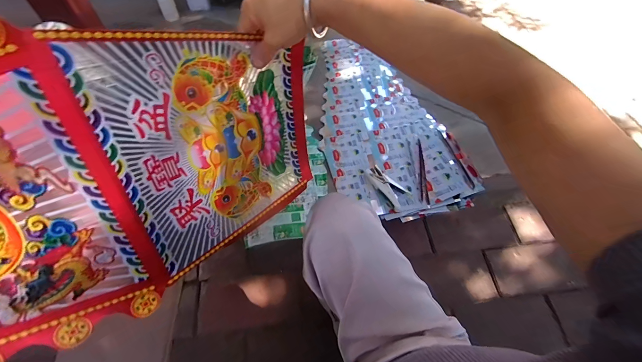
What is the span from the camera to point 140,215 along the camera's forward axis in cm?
32.5

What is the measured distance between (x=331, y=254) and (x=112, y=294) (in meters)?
0.304

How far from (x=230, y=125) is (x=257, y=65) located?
0.271ft

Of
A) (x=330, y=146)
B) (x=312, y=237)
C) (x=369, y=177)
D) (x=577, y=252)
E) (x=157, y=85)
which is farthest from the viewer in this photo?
(x=330, y=146)

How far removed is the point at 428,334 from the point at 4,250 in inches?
21.36

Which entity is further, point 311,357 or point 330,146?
point 330,146

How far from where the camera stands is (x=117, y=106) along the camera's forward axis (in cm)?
28.0

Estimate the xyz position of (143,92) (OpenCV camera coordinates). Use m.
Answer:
(-0.179, -0.089, 0.292)

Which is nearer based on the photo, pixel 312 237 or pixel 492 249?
pixel 312 237

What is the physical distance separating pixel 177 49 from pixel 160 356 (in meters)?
0.834

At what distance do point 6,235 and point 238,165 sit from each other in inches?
9.20

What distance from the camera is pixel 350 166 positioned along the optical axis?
98.2 centimetres

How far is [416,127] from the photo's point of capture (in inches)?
41.34

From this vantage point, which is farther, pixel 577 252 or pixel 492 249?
pixel 492 249

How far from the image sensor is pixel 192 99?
0.328 m

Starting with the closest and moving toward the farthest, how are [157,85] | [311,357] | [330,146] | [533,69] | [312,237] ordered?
[533,69], [157,85], [312,237], [311,357], [330,146]

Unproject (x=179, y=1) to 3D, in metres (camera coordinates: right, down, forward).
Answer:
(-0.733, -0.931, 1.507)

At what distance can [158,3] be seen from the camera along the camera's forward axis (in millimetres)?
1452

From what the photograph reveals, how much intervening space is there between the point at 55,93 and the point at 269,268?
73.7cm

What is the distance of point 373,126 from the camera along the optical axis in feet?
3.495

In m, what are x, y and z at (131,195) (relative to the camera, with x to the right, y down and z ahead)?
(-0.203, 0.015, 0.311)

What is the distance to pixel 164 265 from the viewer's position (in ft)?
1.200

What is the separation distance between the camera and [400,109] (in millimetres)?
1101
